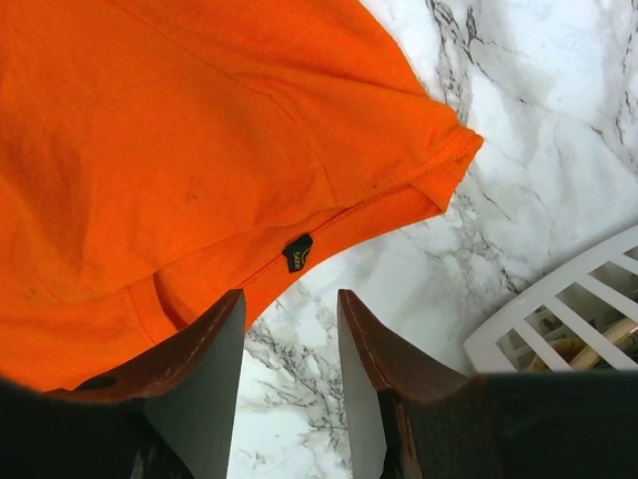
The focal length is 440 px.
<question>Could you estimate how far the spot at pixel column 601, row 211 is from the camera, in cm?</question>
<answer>26.8 cm</answer>
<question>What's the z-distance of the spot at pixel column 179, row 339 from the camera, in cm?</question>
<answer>9.9 cm</answer>
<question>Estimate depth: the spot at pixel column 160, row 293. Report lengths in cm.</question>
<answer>23.3 cm</answer>
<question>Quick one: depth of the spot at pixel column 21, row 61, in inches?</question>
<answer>6.8 in</answer>
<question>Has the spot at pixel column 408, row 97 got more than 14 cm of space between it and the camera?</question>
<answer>yes</answer>
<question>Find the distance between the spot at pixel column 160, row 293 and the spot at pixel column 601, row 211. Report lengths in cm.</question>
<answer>26.5 cm</answer>
